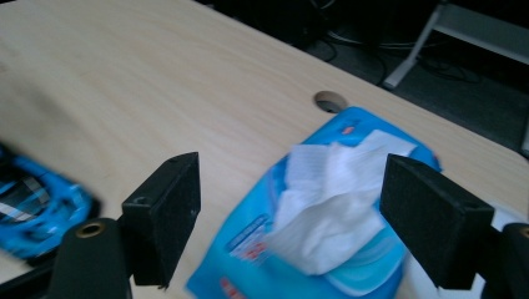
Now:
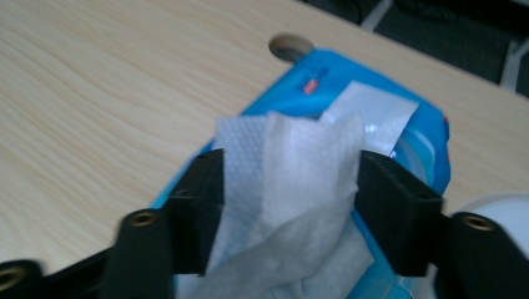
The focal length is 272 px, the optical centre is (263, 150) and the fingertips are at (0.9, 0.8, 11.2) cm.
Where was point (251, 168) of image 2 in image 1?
[311, 172]
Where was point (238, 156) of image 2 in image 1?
[303, 167]
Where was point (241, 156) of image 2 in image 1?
[305, 167]
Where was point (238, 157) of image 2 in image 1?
[303, 168]
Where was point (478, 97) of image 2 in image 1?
[474, 147]
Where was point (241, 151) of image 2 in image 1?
[305, 164]
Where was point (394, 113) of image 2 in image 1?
[401, 150]
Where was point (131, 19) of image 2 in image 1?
[216, 74]
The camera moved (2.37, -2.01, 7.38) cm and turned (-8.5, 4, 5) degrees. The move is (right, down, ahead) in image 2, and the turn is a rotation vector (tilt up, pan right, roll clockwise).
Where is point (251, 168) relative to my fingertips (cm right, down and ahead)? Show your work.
Match in image 1: (311, 172)
Lens distortion: small
Without the rotation = (311, 172) rotated by (8.5, -4, -5) degrees = (292, 128)
Disparity in x = 292 - 251 = 41 px
Pixels from centre = 292 - 263 = 29 px
Depth = (focal length * move right - pixels from centre * move ahead) / disparity = (272 * 2.37 - 29 * 7.38) / 41 = (644.64 - 214.02) / 41 = 430.62 / 41 = 10.5 cm
Right of the camera = (x - centre x) * depth / focal length = (251 - 263) * 10.5 / 272 = -0.5 cm
Down from the camera = (y - centre y) * depth / focal length = (168 - 150) * 10.5 / 272 = 0.7 cm
Offset = (right, down, depth) - fingertips = (-0.5, 0.7, 10.5) - (0.9, 0.8, 11.2) = (-1.4, -0.1, -0.7) cm
Would closing now pinch that exact spot? yes
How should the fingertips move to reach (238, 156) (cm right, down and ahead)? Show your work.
Match in image 1: (303, 167)
Lens distortion: small
Without the rotation = (303, 167) rotated by (8.5, -4, -5) degrees = (283, 124)
Disparity in x = 283 - 238 = 45 px
Pixels from centre = 283 - 263 = 20 px
Depth = (focal length * move right - pixels from centre * move ahead) / disparity = (272 * 2.37 - 20 * 7.38) / 45 = (644.64 - 147.6) / 45 = 497.04 / 45 = 11.0 cm
Right of the camera = (x - centre x) * depth / focal length = (238 - 263) * 11.0 / 272 = -1.0 cm
Down from the camera = (y - centre y) * depth / focal length = (156 - 150) * 11.0 / 272 = 0.2 cm
Offset = (right, down, depth) - fingertips = (-1.0, 0.2, 11.0) - (0.9, 0.8, 11.2) = (-1.9, -0.6, -0.2) cm
Would closing now pinch that exact spot? yes
